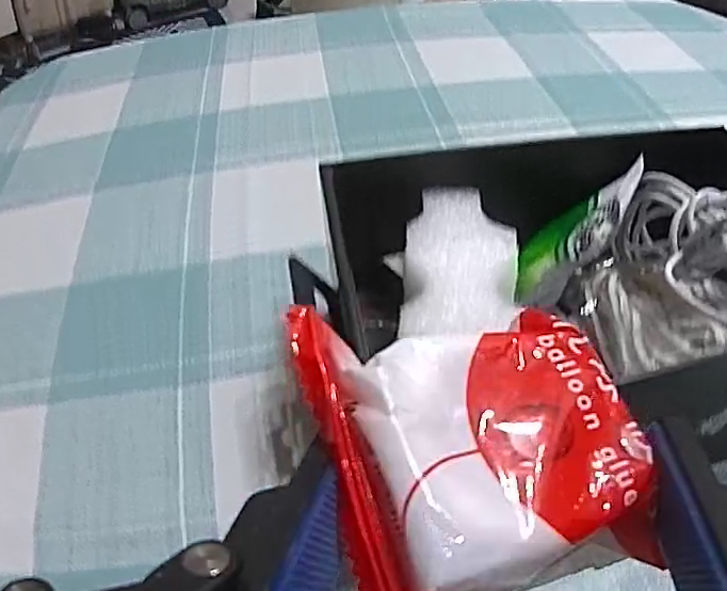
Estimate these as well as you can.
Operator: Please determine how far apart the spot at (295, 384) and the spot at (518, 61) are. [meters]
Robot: 0.322 meters.
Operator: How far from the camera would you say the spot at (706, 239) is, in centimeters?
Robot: 20.5 centimeters.
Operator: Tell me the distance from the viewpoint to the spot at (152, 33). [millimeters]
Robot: 1910 millimeters.
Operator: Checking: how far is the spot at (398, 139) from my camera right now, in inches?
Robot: 15.2 inches.
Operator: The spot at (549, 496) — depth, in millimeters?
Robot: 115 millimeters.
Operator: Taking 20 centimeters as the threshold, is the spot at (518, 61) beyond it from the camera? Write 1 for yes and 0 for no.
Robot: 1
